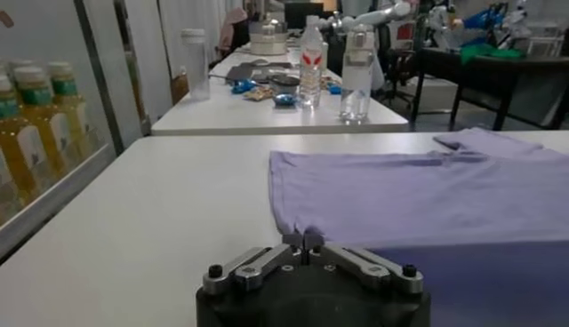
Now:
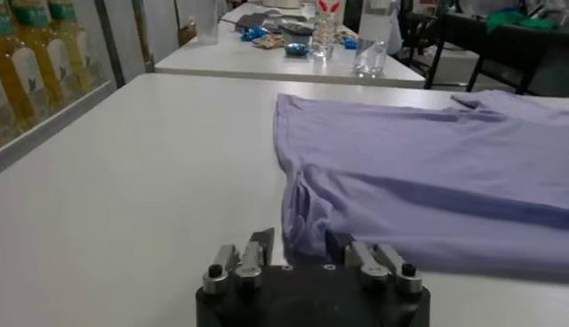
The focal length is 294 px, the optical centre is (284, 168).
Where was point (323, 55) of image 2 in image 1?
[310, 103]
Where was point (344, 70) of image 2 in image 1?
[331, 118]
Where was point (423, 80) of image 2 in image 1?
[406, 122]
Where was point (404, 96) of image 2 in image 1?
[390, 141]
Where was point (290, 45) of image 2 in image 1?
[278, 97]
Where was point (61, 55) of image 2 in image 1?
[62, 127]
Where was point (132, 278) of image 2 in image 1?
out of view
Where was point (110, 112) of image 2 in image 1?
[111, 182]
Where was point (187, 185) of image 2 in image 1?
[189, 257]
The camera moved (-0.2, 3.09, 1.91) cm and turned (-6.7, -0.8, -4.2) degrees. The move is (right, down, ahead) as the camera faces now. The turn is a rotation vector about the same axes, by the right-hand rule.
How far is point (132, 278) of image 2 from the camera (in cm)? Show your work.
Match in image 1: out of view, so can't triangulate
Estimated depth ≈ 19.5 cm
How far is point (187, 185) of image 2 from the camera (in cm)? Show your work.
Match in image 1: (189, 257)
Lens distortion: small
Corrected for the turn = (189, 257) rotated by (6.7, 0.8, 4.2) degrees = (191, 214)
Parallax in y = 214 − 185 = 29 px
Pixels from centre = 214 − 168 = 46 px
Depth = (focal length × move down − pixels from centre × move ahead) ÷ parallax = (294 × 3.09 − 46 × 1.91) ÷ 29 = (908.46 − 87.86) ÷ 29 = 820.6 ÷ 29 = 28.3 cm
